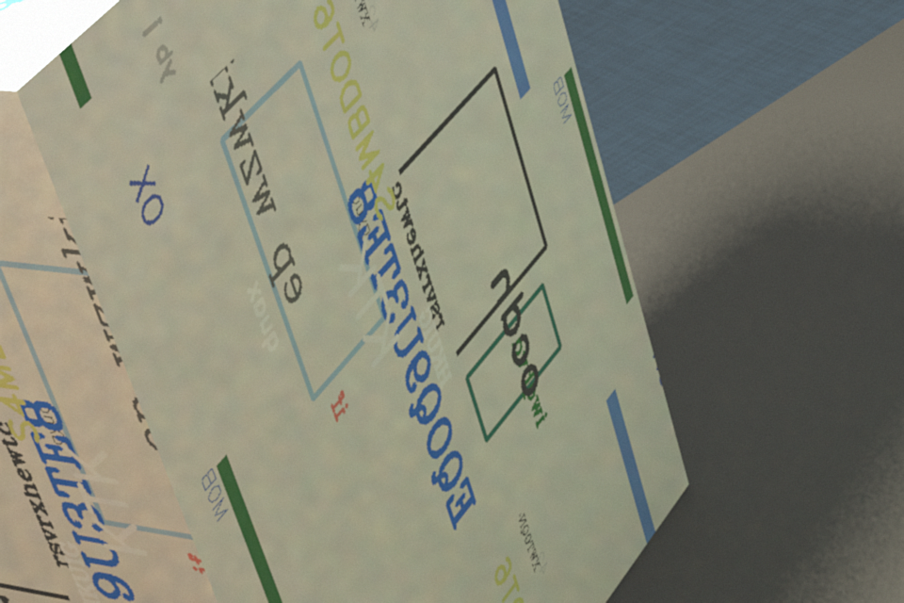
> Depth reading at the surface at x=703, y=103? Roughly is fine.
219cm.
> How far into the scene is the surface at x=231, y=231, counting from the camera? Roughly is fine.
54cm.
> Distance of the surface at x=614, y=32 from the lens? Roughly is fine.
233cm.
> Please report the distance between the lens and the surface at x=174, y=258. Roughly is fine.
52cm.
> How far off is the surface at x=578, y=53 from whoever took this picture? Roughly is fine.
232cm.
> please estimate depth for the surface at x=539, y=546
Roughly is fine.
65cm.
